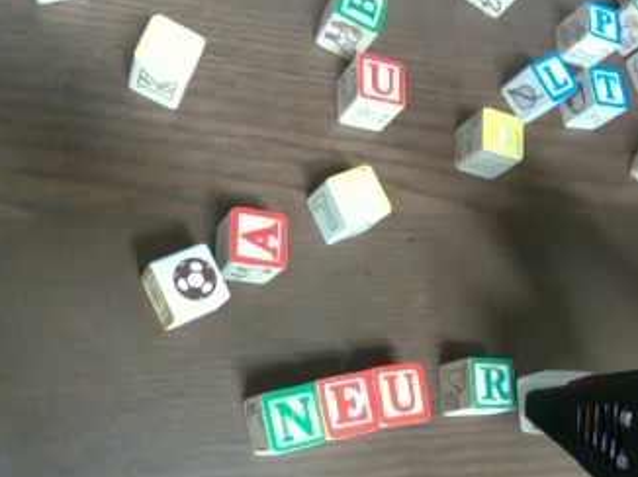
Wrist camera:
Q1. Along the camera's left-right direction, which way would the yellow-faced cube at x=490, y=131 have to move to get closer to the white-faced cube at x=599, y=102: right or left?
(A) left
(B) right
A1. (B)

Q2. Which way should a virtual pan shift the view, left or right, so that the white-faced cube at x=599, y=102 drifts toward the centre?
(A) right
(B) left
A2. (A)

